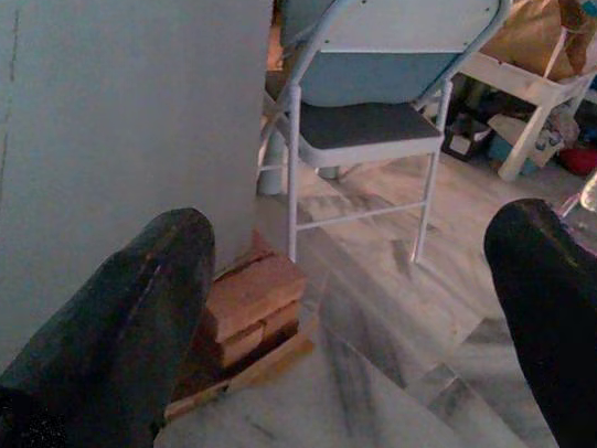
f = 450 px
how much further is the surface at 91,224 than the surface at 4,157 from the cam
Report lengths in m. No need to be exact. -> 0.11
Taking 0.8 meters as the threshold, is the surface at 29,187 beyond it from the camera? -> Nope
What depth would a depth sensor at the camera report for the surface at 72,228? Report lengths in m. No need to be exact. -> 0.52
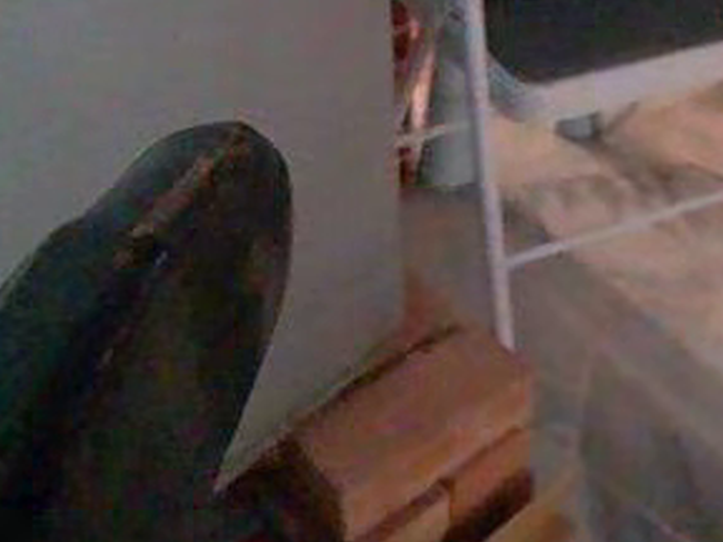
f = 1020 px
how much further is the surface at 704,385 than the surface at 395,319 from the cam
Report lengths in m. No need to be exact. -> 0.23
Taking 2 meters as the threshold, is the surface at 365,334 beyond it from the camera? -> Nope
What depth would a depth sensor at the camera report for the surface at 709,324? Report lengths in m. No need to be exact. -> 1.17
